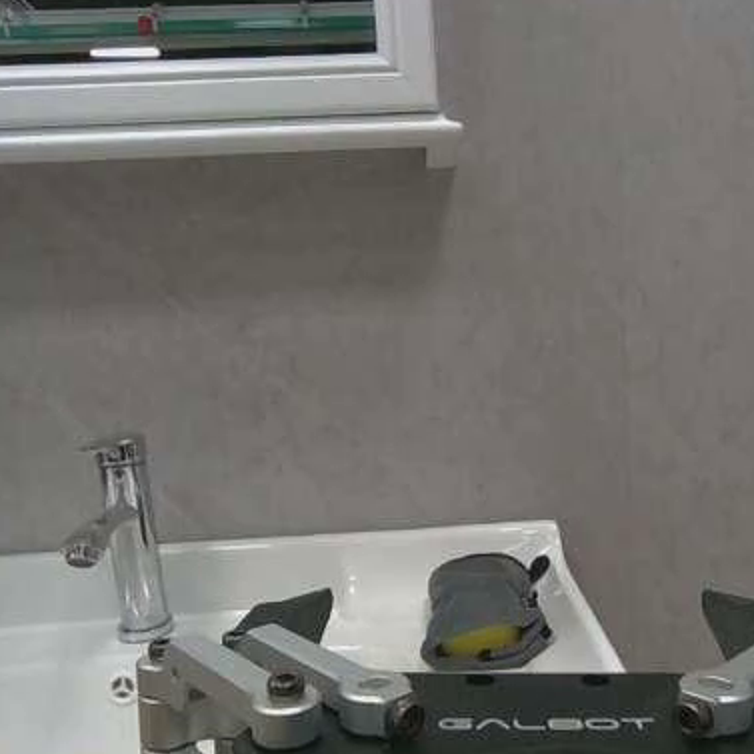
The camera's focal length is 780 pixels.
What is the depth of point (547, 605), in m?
0.695
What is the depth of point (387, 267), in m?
0.785
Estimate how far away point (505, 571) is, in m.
0.698
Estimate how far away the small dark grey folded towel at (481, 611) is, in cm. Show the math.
Physical size: about 9.7 cm
Opposite edges: (429, 611), (543, 611)
Apparent size = 543 - 429 = 114 px
Distance from the camera = focal length * physical size / apparent size = 780 * 9.7 / 114 = 66.4 cm
